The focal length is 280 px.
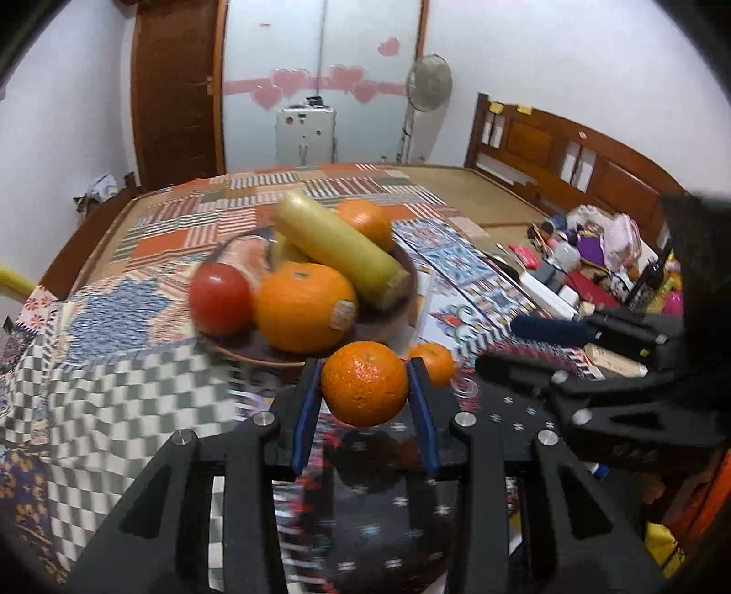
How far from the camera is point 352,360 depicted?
0.107 meters

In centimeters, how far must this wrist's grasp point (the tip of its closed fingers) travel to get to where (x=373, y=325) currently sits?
6.5

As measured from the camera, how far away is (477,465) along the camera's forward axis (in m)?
0.057

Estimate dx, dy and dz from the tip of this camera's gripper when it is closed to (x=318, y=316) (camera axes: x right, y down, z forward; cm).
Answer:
(-2.6, -2.3, 2.1)

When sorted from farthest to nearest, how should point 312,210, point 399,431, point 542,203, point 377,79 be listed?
point 377,79 → point 542,203 → point 312,210 → point 399,431

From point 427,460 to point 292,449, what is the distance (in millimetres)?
39

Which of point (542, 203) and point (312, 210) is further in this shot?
point (542, 203)

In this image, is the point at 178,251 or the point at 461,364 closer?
the point at 461,364

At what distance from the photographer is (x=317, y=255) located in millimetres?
194

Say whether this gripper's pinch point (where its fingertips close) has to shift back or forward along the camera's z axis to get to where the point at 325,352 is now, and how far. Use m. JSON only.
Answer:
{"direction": "forward", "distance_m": 0.036}

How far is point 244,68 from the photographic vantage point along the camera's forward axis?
1.320 meters

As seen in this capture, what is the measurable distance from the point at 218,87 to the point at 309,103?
2.187 ft

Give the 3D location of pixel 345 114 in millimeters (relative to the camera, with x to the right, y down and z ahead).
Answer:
(-161, -1363, 1809)

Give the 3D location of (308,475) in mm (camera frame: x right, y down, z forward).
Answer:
(-31, 97, 125)

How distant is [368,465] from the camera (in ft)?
0.435

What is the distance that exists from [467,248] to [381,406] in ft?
0.909

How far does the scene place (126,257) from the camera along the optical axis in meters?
0.573

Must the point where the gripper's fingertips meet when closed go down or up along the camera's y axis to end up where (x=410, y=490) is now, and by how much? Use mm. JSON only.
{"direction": "down", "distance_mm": 69}

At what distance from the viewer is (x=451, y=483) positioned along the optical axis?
0.124 meters

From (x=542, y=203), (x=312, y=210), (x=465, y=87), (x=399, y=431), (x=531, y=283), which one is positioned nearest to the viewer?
(x=399, y=431)

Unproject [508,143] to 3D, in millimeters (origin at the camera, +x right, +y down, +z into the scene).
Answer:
(780, -830, 1240)

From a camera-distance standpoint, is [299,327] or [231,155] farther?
[231,155]

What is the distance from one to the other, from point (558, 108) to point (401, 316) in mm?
1460

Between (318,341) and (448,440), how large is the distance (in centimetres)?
10.0

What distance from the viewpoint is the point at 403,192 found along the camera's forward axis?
1018 millimetres

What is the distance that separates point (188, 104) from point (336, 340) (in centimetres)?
273.1

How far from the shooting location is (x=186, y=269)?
0.848 feet
